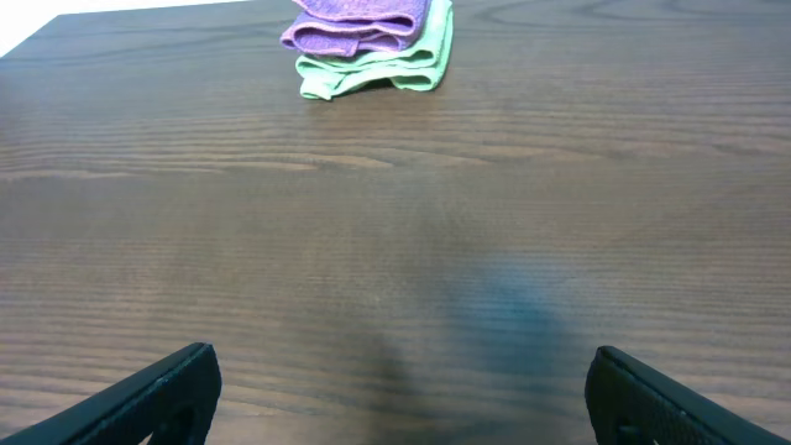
Reaching the green cloth at 413,67 means the fingers travel 1.4 centimeters to the right, 3.9 centimeters up and 31.5 centimeters forward.
Horizontally, the purple cloth at 341,26 is offset from the gripper to the left.
The distance between the lens and the purple cloth at 341,26 is 34.6 centimeters.
